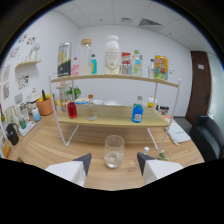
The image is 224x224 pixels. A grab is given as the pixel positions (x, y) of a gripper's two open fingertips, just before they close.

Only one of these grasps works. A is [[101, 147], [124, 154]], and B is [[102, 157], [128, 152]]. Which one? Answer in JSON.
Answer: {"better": "A", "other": "slips"}

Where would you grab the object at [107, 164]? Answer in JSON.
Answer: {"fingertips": [[101, 146], [126, 148]]}

